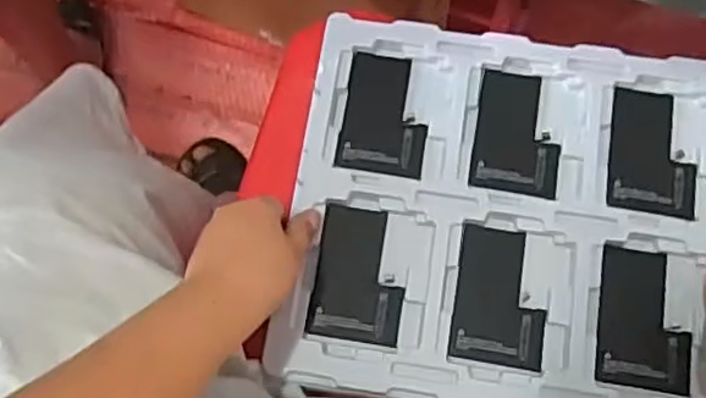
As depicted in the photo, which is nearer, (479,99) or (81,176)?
(81,176)

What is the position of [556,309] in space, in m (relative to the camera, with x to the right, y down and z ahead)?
(0.141, 0.077, 0.512)

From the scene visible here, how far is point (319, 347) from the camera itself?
0.503 m

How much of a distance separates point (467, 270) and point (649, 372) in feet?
0.452

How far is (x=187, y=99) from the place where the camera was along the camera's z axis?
3.585 feet

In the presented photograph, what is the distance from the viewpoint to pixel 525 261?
0.526m

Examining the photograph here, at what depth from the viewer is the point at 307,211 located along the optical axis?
52.2 centimetres

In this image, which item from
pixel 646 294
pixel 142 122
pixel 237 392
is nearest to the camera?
pixel 237 392

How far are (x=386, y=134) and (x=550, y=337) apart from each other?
18.7 centimetres

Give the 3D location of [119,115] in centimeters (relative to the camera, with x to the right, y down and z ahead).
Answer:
(-20.1, -7.2, 63.4)

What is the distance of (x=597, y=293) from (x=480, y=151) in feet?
0.427

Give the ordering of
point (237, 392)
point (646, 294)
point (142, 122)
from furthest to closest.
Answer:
point (142, 122) → point (646, 294) → point (237, 392)

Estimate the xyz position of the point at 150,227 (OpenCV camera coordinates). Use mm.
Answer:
(-139, 20, 506)

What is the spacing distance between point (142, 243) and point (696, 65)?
428 millimetres

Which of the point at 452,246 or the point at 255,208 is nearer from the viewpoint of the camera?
the point at 255,208

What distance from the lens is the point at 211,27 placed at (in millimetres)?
1086

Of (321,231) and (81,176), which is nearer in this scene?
(81,176)

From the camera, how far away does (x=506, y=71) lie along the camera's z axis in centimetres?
56.4

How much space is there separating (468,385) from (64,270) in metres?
0.267

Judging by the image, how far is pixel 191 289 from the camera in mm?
402

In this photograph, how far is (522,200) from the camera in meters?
0.531

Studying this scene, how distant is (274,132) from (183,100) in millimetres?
555

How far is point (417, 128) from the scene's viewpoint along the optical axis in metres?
0.554
